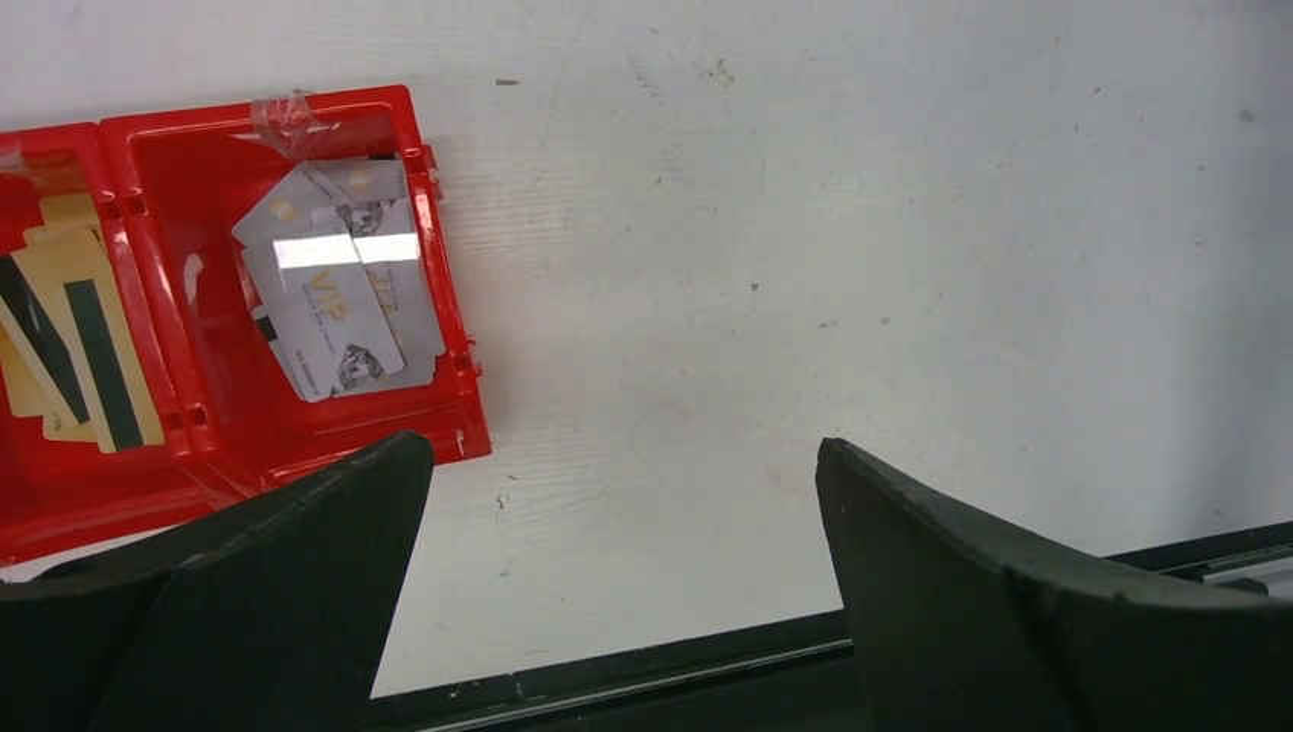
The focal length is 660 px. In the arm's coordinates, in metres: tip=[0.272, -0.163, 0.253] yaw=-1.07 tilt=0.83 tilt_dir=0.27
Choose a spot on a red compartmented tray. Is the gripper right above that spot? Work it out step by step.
Red compartmented tray: pixel (177, 168)
Going straight down, the gripper lands at: (539, 369)
Gap right in the picture ≈ -0.163 m
Gap up in the picture ≈ 0.096 m
Picture right, in the arm's axes = (cos(yaw), sin(yaw)) = (cos(-1.07), sin(-1.07)) = (0.480, -0.877)
Picture up, in the arm's axes = (-sin(yaw), cos(yaw)) = (0.877, 0.480)
Move = gap right × picture right + gap up × picture up = -0.163 × (0.480, -0.877) + 0.096 × (0.877, 0.480) = (0.006, 0.189) m
New position = tip + move = (0.272, -0.163) + (0.006, 0.189) = (0.278, 0.026) m
Length of the move = √(0.006² + 0.189²) = 0.189 m
Lined up (within 0.02 m)? 0.189 ≥ 0.02, so no
